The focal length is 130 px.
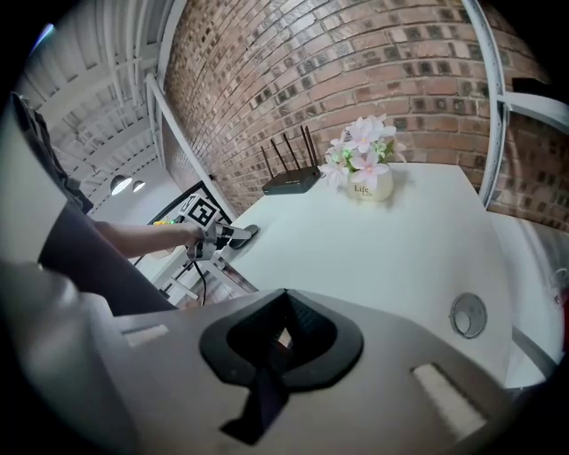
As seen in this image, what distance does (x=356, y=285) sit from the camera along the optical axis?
187 mm

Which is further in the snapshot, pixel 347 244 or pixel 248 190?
pixel 248 190

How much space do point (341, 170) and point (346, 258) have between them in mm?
188

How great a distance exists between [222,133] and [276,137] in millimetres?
572

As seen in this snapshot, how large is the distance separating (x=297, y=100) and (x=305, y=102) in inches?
1.64

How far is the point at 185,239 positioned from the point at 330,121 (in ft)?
2.157

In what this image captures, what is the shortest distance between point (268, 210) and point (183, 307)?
1.844m

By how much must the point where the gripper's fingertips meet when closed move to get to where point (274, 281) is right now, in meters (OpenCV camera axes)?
(-0.022, 0.066, 0.152)

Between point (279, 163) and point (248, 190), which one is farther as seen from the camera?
point (248, 190)

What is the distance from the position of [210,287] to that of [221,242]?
57.59 inches

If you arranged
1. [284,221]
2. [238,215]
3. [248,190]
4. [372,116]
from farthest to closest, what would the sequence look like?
[238,215] > [248,190] > [284,221] > [372,116]

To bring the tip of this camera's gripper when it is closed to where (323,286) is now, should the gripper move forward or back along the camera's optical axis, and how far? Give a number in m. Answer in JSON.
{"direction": "forward", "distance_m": 0.104}

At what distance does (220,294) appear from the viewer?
1255mm

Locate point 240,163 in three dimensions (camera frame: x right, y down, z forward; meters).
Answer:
(-0.404, -0.504, 1.045)

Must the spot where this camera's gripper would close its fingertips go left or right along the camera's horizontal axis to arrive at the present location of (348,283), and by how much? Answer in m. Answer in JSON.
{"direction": "right", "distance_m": 0.104}

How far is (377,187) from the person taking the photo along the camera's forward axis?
0.929ft

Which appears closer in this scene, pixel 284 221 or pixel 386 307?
pixel 386 307

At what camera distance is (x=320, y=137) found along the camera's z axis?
544 millimetres

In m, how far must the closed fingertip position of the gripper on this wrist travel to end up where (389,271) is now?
0.184

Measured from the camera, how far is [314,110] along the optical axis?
1.536 feet

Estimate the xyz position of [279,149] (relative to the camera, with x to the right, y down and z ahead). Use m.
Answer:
(-0.052, -0.427, 0.729)

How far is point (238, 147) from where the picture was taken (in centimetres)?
91.8

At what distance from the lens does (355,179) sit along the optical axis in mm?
237

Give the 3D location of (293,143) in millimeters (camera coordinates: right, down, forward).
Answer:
(28, -417, 646)

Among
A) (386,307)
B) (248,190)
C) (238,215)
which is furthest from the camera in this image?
(238,215)

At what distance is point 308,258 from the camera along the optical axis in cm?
27.0

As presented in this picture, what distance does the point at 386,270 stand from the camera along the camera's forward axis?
0.182m
